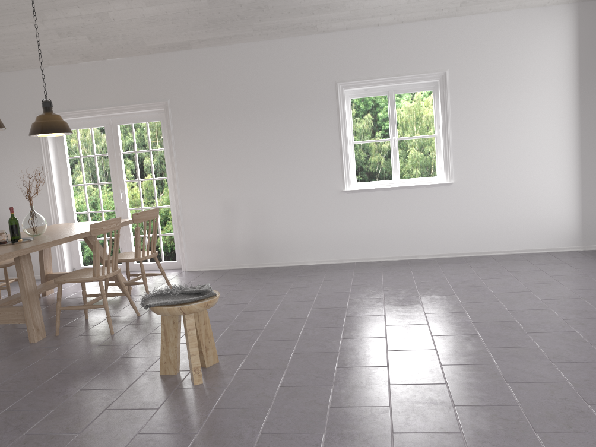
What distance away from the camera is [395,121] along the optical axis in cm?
613

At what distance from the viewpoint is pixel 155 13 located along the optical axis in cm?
572

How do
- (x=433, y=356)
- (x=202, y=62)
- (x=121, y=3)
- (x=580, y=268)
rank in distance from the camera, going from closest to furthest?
1. (x=433, y=356)
2. (x=580, y=268)
3. (x=121, y=3)
4. (x=202, y=62)

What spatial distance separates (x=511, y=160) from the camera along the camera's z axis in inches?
229

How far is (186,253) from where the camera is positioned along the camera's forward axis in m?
6.51

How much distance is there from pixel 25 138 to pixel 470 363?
5.99 metres

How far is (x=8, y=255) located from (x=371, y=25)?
428cm

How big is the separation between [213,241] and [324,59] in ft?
8.25

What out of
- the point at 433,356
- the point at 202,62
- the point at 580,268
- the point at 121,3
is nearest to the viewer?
the point at 433,356

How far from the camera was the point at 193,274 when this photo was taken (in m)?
6.29

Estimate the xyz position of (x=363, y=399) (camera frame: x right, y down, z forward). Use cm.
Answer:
(33, 91, 271)

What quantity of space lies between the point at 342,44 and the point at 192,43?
174cm

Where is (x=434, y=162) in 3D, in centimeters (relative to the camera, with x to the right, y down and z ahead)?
(159, -71, 615)

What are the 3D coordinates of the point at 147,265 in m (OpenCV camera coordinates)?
(-1.95, 0.55, 6.81)

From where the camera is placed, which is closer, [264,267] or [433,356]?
[433,356]

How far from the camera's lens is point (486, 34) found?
569cm

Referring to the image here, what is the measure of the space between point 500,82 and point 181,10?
3.54 m

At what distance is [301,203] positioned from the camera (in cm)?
622

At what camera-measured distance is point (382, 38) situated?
5.85 meters

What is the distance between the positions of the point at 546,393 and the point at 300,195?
156 inches

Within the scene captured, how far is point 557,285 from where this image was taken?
14.8 ft

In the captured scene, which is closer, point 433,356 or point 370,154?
point 433,356
